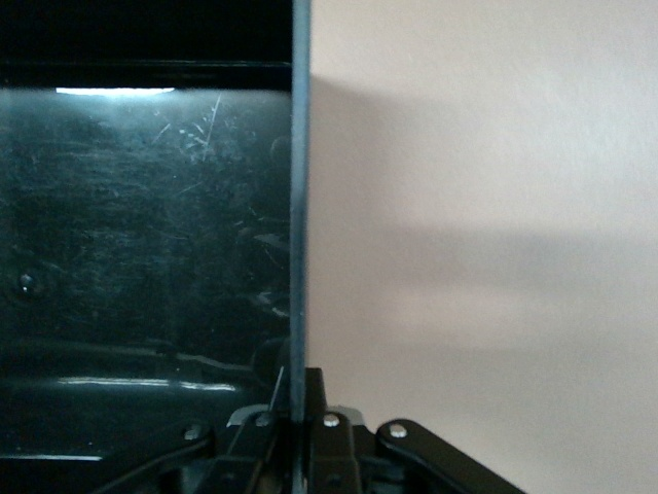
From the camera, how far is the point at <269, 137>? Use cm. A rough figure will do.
19 centimetres.
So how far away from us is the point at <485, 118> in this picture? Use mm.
195 millimetres.
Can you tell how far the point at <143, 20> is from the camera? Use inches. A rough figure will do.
6 inches.
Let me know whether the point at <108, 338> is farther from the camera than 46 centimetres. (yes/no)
No.
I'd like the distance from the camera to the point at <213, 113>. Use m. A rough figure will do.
0.19 metres.
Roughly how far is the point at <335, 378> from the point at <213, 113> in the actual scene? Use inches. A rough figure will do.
6 inches.
